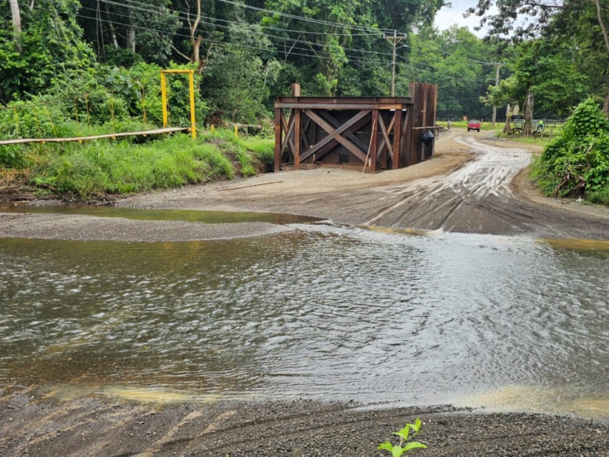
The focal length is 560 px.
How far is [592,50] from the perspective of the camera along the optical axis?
26172mm

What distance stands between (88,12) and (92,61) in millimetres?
7547

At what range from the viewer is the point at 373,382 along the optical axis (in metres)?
5.04

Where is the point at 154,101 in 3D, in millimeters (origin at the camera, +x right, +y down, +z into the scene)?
(-5928, -5025, 22156)

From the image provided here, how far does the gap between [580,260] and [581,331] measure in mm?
3566

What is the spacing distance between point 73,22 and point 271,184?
46.0 feet

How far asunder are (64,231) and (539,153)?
60.2ft

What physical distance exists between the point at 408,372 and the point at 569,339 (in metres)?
2.04

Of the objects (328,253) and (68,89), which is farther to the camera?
(68,89)

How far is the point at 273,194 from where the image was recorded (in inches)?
622

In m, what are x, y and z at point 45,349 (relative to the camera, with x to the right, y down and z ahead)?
(-2.65, 1.24, 5.74)

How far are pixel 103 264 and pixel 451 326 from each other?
5626 millimetres

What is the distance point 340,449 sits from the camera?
3803 mm

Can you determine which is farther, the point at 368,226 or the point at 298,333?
the point at 368,226

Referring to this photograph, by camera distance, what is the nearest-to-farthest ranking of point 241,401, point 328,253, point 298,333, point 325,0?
1. point 241,401
2. point 298,333
3. point 328,253
4. point 325,0

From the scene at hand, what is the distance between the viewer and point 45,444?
3.87 m

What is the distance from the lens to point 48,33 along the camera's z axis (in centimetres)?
2286

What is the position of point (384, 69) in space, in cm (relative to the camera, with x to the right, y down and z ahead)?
(741, -1475, 5197)

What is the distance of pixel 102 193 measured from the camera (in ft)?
52.0

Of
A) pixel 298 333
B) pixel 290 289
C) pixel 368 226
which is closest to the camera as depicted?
pixel 298 333

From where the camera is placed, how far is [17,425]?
4.15 meters

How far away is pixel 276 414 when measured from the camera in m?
4.36

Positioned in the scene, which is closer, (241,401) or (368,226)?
(241,401)
